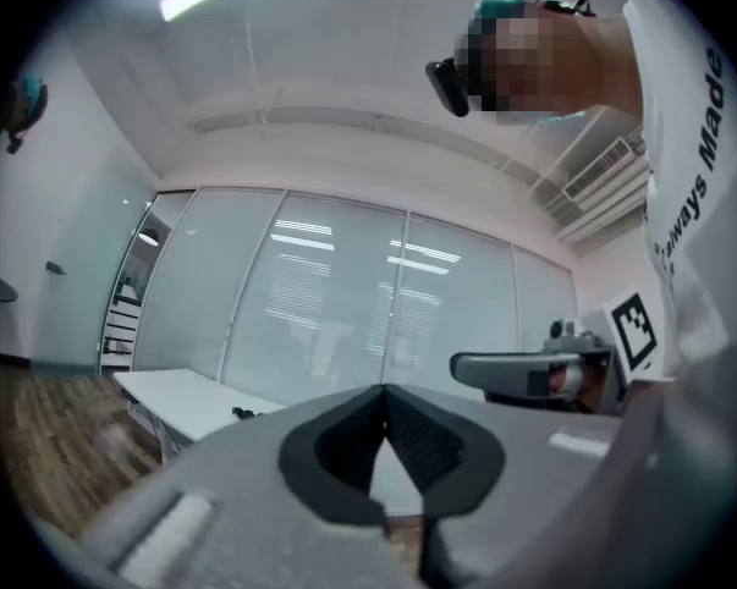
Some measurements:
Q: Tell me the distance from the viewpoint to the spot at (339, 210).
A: The camera is 151.9 cm from the spot at (339, 210).
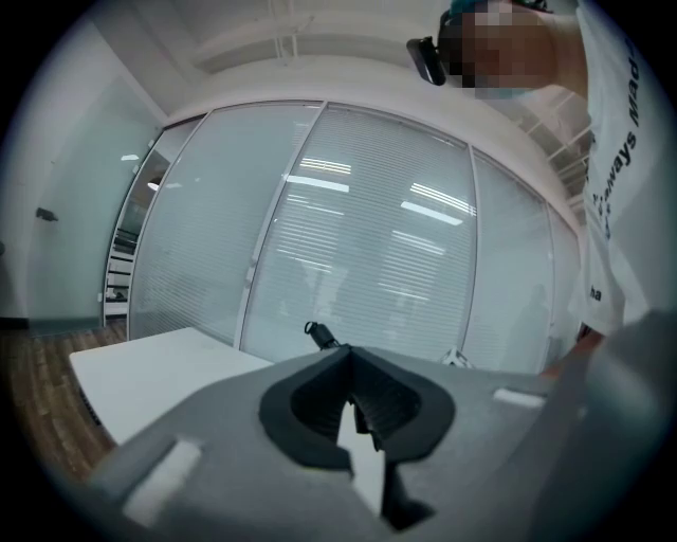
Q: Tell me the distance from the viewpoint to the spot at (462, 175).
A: The camera is 83.4 cm from the spot at (462, 175).
